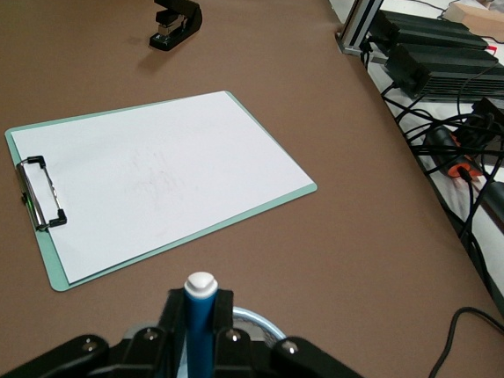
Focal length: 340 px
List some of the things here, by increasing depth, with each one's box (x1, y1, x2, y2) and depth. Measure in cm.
1. teal clipboard: [5, 92, 317, 292], 28.6 cm
2. white paper sheet: [12, 92, 314, 283], 36.9 cm
3. cardboard box: [443, 3, 504, 42], 101.2 cm

